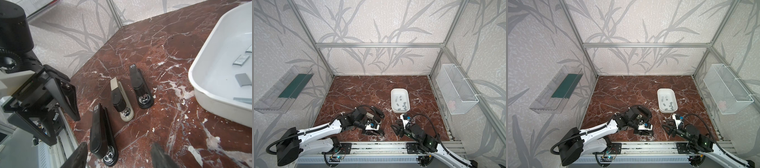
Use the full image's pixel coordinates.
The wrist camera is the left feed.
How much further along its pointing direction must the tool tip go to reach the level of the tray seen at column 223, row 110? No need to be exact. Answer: 55 millimeters
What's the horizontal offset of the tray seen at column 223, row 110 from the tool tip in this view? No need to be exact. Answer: 156 millimeters to the right
